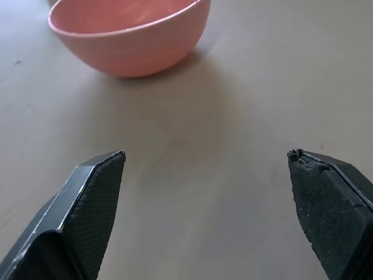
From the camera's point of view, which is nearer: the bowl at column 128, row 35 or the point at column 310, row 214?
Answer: Of the bowl at column 128, row 35 and the point at column 310, row 214, the camera is closer to the point at column 310, row 214.
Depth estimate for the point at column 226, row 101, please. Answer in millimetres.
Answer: The point at column 226, row 101 lies at roughly 167 millimetres from the camera.
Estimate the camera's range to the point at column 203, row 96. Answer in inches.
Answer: The distance between the lens and the point at column 203, row 96 is 6.8 inches.
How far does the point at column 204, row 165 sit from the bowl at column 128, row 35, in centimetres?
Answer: From the bowl at column 128, row 35 to the point at column 204, row 165 it is 9.0 centimetres.
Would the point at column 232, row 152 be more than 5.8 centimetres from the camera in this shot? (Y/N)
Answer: Y
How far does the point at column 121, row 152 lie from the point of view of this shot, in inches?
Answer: Measured from the camera, the point at column 121, row 152 is 3.9 inches away.
